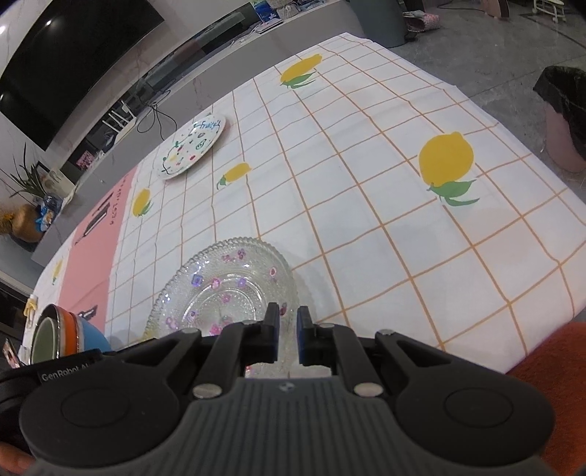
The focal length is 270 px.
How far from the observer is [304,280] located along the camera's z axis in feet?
0.645

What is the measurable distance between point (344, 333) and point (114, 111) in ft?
6.021

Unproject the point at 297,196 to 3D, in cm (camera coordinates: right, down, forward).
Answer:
(0.7, -4.6, 24.3)

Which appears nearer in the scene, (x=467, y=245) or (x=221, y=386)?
(x=221, y=386)

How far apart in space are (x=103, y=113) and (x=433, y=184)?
1882 millimetres

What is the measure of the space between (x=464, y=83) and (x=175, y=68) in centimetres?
152.0

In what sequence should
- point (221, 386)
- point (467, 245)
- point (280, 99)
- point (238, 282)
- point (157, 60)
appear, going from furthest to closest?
1. point (157, 60)
2. point (280, 99)
3. point (238, 282)
4. point (467, 245)
5. point (221, 386)

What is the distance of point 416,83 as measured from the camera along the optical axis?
0.249 meters

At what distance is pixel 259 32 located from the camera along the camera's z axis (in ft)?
3.582

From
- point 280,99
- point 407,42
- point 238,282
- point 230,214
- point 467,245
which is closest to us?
point 467,245

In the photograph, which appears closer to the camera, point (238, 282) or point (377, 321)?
point (377, 321)

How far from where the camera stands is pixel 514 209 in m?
0.143

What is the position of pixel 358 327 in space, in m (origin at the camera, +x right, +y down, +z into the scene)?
(0.043, 0.050, 0.163)

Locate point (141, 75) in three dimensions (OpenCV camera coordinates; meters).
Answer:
(-0.874, -1.021, 1.220)

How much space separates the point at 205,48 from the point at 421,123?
161.6 cm

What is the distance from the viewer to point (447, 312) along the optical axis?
0.140 metres

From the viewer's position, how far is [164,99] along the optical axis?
3.954 feet

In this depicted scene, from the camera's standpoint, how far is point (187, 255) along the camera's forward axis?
10.96 inches

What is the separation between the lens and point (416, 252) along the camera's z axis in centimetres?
16.7

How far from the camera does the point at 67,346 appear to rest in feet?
0.584

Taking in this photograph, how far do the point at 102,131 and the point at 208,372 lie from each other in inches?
76.54

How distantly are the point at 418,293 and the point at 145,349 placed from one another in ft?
0.488
